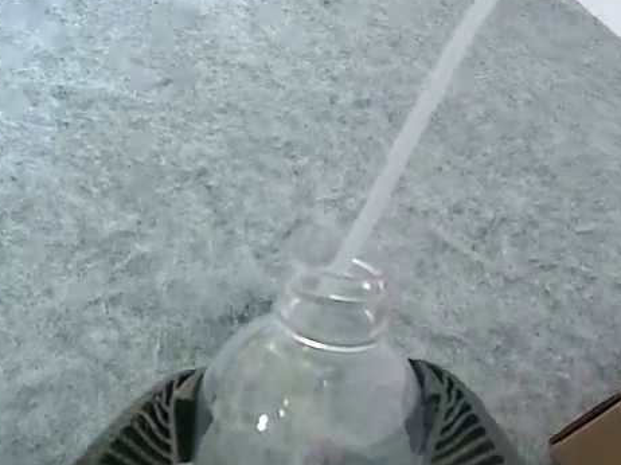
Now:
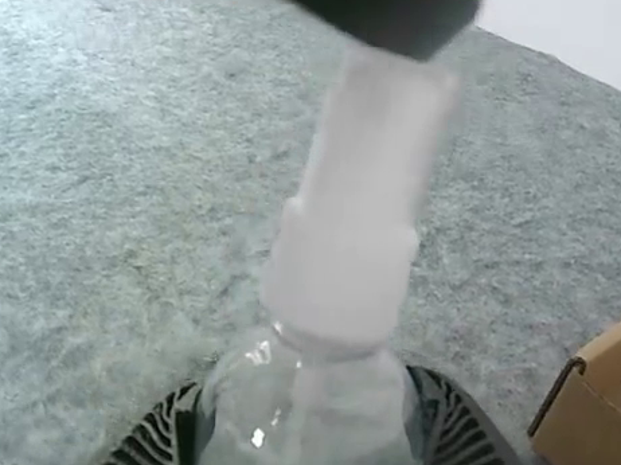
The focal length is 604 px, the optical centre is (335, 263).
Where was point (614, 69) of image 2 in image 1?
out of view
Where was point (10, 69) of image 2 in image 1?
out of view
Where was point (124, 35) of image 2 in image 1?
out of view
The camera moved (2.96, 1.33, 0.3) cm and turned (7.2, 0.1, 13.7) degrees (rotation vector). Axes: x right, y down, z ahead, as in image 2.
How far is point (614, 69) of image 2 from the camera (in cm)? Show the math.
Same point in image 1: out of view, so can't triangulate
Depth by eye ≈ 43.5 cm
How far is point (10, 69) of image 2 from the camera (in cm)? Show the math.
Same point in image 1: out of view, so can't triangulate
Depth by eye ≈ 39.7 cm
